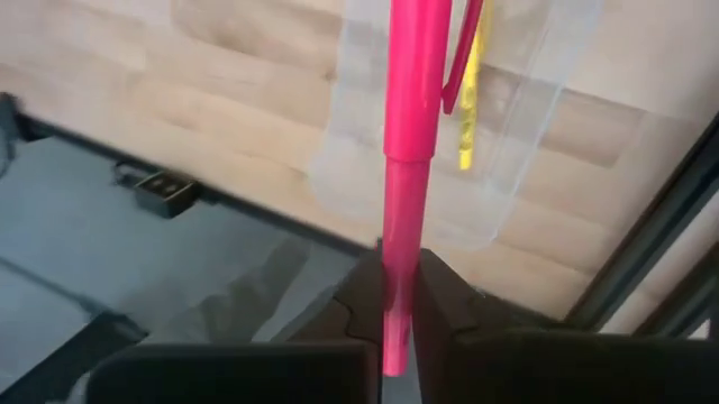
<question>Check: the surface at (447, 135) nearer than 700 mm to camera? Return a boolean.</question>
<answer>True</answer>
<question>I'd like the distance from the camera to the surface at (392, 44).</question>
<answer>Around 69 mm</answer>
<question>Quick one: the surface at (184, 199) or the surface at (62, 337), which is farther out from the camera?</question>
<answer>The surface at (62, 337)</answer>
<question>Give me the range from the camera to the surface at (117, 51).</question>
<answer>Around 370 mm</answer>
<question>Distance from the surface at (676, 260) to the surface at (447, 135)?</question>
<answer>Around 202 mm</answer>
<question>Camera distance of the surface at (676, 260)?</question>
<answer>Around 280 mm</answer>
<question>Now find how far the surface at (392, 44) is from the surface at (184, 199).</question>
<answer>Around 377 mm</answer>
